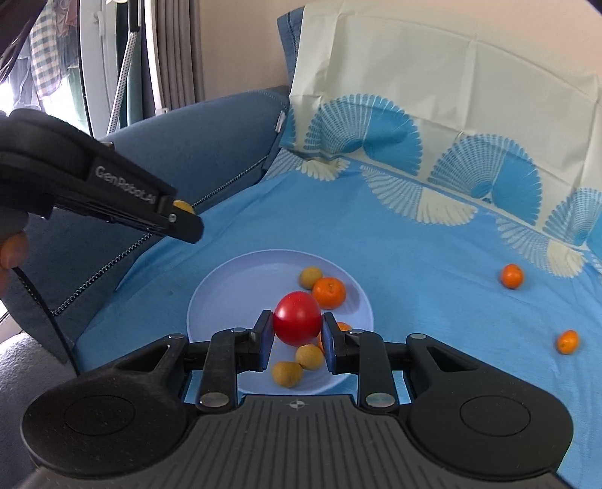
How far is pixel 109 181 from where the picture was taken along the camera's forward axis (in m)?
0.095

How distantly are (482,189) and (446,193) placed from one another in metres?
0.083

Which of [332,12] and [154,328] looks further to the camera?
[332,12]

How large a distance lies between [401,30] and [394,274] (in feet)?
1.617

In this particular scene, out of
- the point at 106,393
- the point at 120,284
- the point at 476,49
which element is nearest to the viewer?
the point at 106,393

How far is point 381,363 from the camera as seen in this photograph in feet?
0.246

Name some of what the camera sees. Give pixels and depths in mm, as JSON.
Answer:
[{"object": "pale blue plate", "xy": [225, 296], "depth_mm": 314}, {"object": "light-blue cloth", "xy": [414, 271], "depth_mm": 369}, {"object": "red fruit", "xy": [297, 318], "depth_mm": 125}]

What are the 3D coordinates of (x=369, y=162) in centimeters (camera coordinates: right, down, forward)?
(15.1, -19.5, 57.1)

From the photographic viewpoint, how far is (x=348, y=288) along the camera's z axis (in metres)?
0.320

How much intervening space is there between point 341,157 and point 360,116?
101 millimetres

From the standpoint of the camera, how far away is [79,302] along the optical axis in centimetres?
26.0

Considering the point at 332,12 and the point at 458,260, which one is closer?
the point at 458,260

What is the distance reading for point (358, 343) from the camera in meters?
0.095

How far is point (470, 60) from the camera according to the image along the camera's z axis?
38.1cm

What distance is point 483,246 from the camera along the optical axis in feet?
1.347

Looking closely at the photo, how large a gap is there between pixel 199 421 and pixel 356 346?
63 millimetres

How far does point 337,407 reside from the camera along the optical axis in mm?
55

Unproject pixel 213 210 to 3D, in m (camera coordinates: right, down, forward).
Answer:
(-0.135, -0.067, 0.428)
